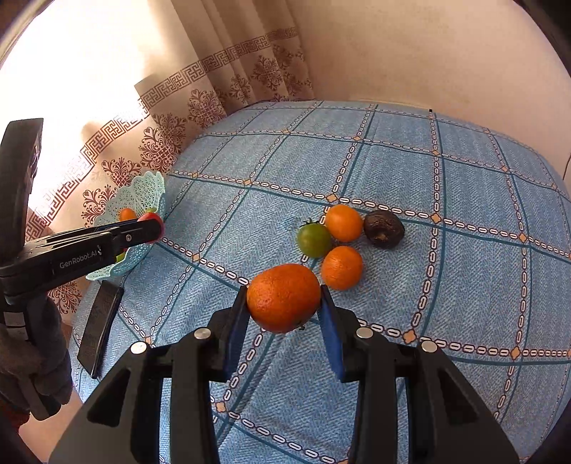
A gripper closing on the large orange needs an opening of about 4 centimetres.
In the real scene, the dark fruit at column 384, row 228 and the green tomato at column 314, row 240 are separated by 7 centimetres, point to point.
